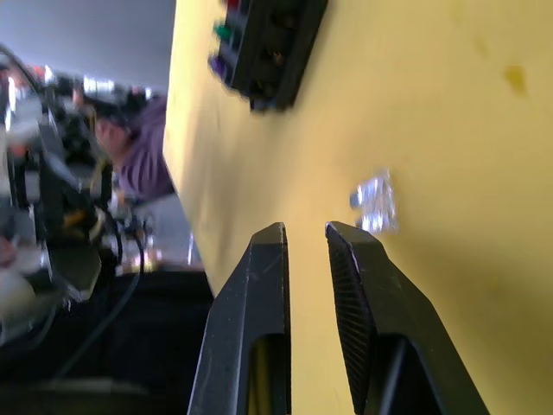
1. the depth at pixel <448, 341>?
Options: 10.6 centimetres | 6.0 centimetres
6.0 centimetres
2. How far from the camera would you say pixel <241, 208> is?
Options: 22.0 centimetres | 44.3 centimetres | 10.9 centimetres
22.0 centimetres
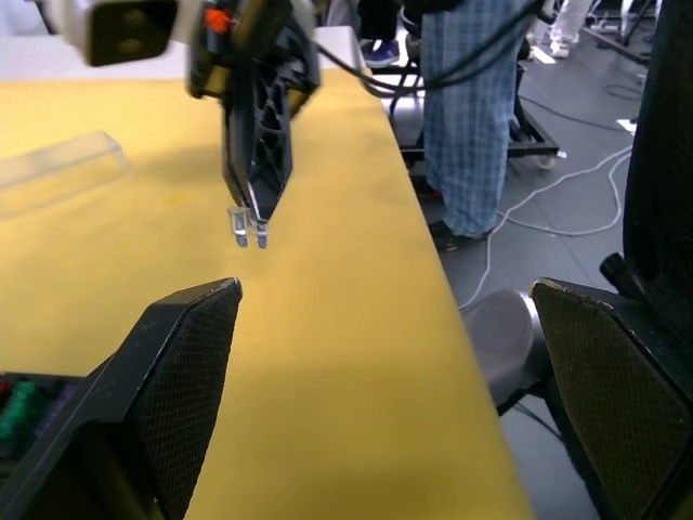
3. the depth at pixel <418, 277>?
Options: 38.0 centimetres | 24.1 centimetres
24.1 centimetres
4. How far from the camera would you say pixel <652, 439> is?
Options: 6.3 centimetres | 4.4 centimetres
6.3 centimetres
